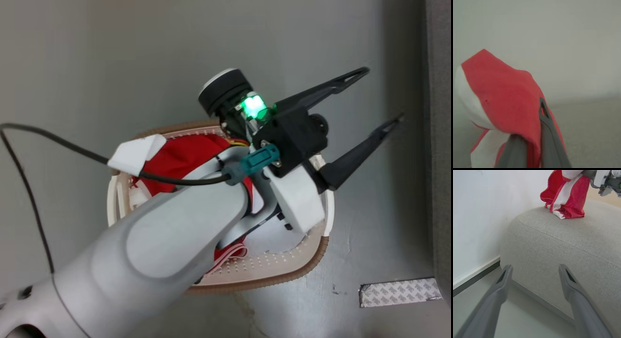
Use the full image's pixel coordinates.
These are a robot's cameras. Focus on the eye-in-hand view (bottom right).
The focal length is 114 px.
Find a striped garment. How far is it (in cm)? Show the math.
Location: (567, 198)
Edges: (540, 194), (586, 194)
Size in pixels = 586 - 540 = 46 px
Real size ≈ 15.3 cm
Depth = focal length * real size / size in pixels = 114 * 15.3 / 46 = 37.9 cm
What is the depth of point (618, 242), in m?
0.31
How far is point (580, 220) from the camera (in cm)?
38.0
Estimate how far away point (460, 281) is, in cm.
43.9
